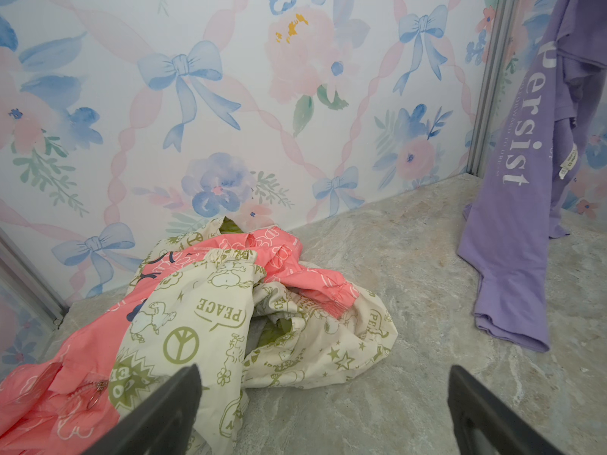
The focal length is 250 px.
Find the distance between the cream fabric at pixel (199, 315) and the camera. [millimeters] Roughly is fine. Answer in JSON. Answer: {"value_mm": 272}
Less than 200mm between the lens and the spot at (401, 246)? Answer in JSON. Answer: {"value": false}
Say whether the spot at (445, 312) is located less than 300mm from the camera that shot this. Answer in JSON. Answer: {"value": false}
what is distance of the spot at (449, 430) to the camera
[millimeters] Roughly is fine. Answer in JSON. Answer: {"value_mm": 277}
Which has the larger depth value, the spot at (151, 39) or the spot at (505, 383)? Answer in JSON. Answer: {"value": "spot at (151, 39)"}
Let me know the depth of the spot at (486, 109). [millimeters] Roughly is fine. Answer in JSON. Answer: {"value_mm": 738}
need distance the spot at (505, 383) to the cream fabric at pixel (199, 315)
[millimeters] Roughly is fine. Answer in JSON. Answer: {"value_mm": 382}
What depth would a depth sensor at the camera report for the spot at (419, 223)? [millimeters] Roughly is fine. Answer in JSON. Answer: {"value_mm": 614}
